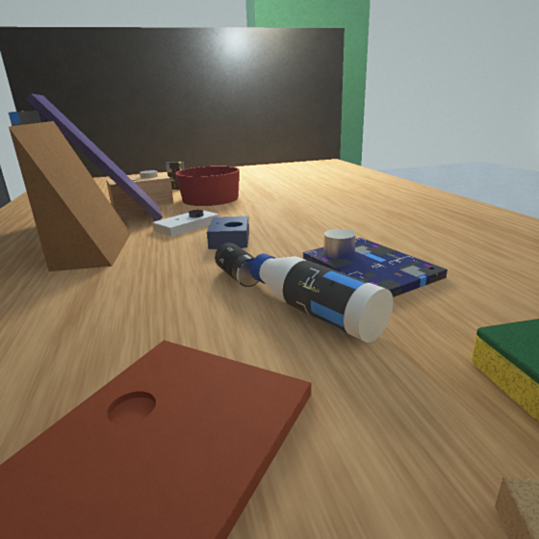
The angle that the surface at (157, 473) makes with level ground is 0 degrees.
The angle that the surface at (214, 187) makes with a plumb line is 6 degrees.
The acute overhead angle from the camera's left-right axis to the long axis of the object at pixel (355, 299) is 49 degrees.
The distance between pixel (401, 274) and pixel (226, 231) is 9.4 inches.
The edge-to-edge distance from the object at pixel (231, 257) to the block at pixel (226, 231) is 2.5 inches.
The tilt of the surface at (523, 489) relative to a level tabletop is 0 degrees.
